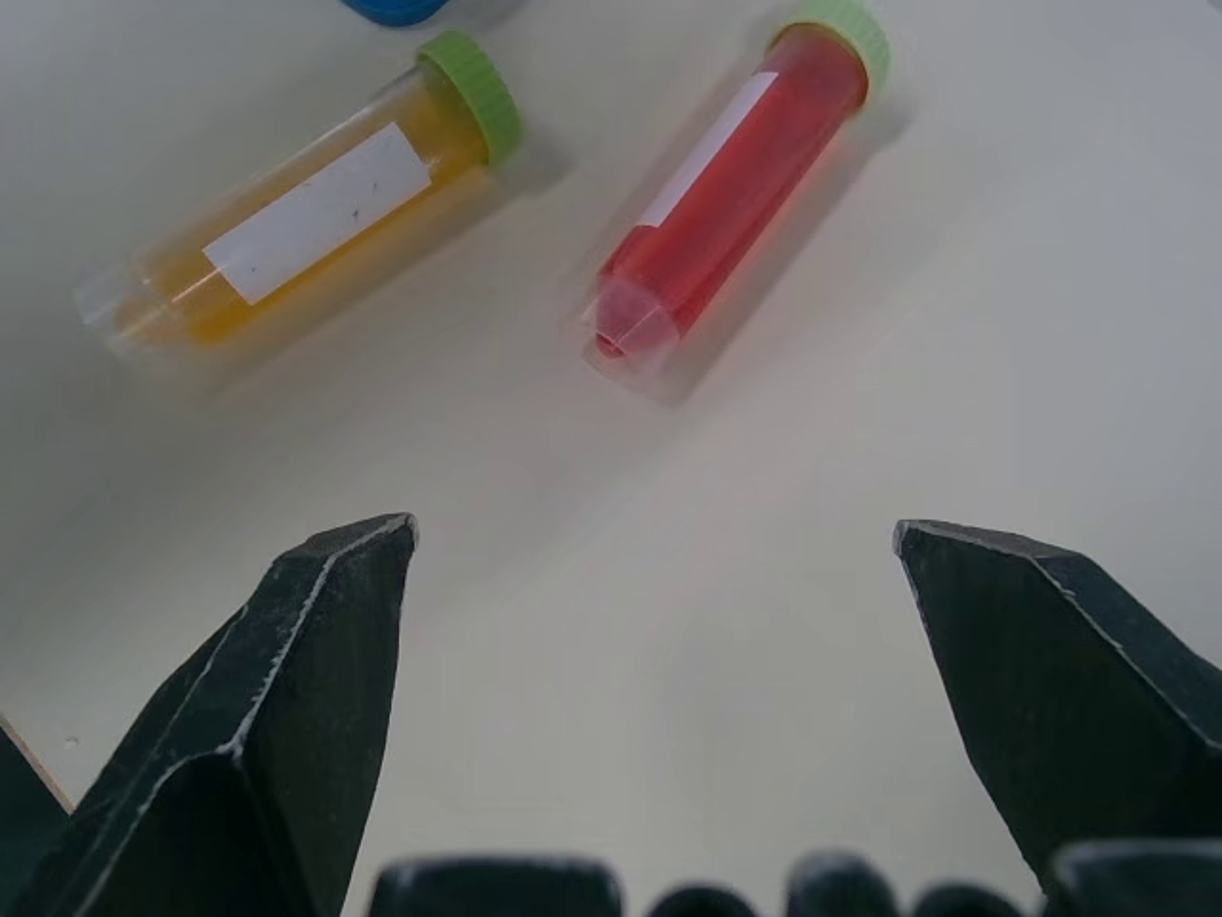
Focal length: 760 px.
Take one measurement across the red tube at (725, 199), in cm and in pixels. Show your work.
Physical span ≈ 2.9 cm
Edge pixels: (682, 167), (762, 228)
Apparent span = √((762 − 682)² + (228 − 167)²) = 101 px
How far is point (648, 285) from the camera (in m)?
0.194
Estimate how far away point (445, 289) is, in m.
0.209
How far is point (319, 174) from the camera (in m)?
0.190
